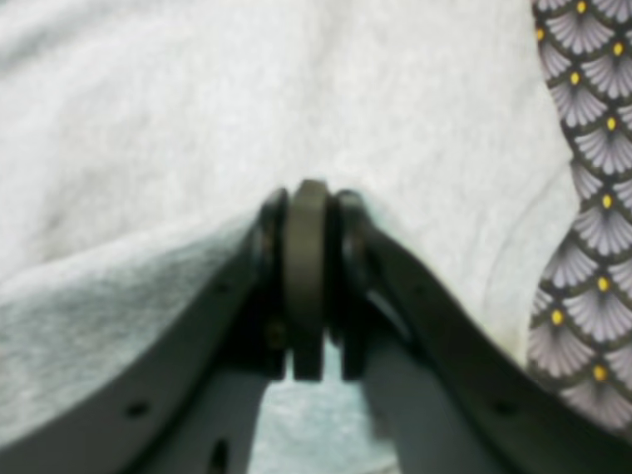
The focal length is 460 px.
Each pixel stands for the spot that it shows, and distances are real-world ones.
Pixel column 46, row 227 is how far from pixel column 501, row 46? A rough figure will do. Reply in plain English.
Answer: The real-world distance between pixel column 501, row 46 and pixel column 46, row 227 is approximately 24 cm.
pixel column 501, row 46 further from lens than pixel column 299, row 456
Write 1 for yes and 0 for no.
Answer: 1
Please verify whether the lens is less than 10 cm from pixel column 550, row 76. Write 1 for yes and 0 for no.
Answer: 0
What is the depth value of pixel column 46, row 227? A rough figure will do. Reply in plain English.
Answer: Relative to the camera, pixel column 46, row 227 sits at a depth of 21 cm.
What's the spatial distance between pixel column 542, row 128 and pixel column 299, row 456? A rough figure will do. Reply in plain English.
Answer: From pixel column 542, row 128 to pixel column 299, row 456 it is 19 cm.
